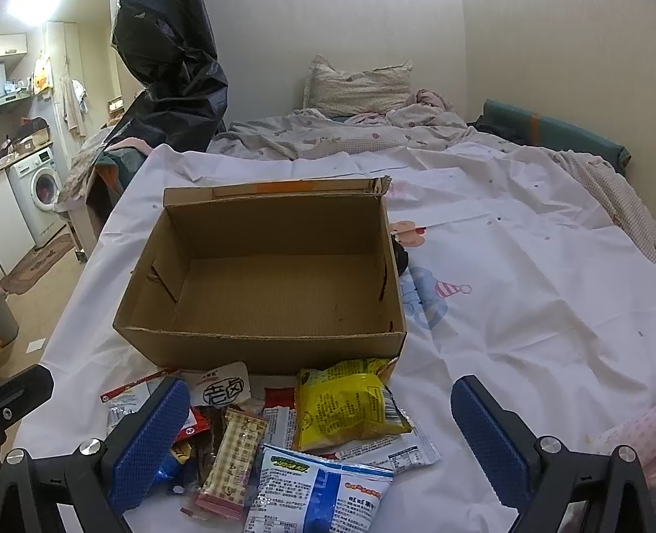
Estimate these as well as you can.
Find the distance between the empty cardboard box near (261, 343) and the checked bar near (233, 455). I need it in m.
0.099m
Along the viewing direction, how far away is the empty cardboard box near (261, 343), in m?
0.258m
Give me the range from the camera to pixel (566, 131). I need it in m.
0.877m
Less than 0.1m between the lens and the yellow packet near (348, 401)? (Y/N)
N
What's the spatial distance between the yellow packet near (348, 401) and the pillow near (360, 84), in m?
1.647m
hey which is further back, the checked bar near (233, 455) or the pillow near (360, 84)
the pillow
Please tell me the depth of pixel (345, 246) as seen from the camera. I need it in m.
0.428m
